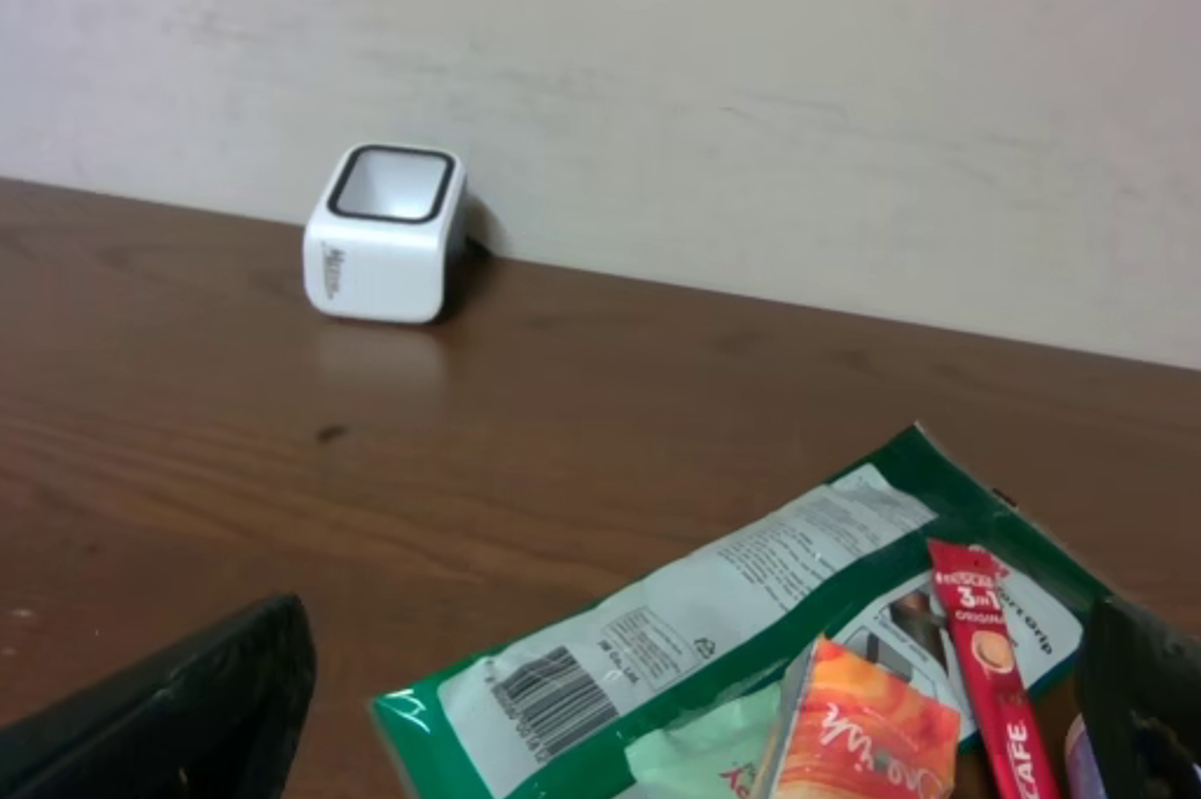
The estimated width of the white barcode label seen at column 557, row 704 is 29 mm.
Looking at the white barcode label seen at column 557, row 704 and the packet seen at column 863, row 744, the camera sits closer to the packet.
